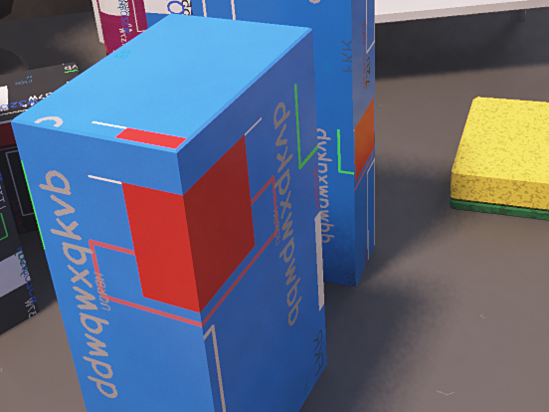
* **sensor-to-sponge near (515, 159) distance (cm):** 48
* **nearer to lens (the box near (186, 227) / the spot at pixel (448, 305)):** box near (186, 227)
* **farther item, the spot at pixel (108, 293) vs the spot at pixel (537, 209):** spot at pixel (537, 209)
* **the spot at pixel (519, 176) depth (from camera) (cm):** 47
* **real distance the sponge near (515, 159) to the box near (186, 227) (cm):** 29
